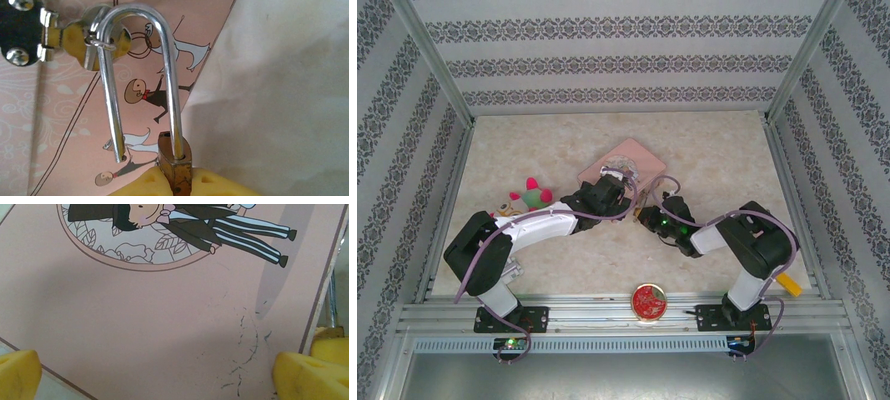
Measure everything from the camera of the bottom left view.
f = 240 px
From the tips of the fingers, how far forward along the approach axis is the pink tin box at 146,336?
1.8 cm.
